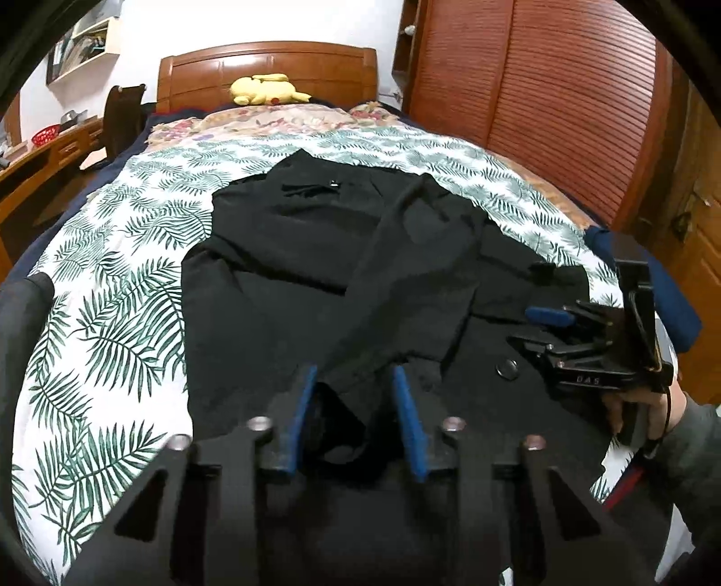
Query: Point column 313, row 305 — depth? Roughly is fine. Don't use digits.
Result: Twenty-five centimetres
Query: For this image, is point column 475, row 405 less than 8.8 centimetres away from the camera?
Result: Nope
Query: If I drew a straight line from point column 205, row 375 to point column 410, row 120, how long would it be? Roughly is fine. Don't use digits.
Result: One hundred sixty centimetres
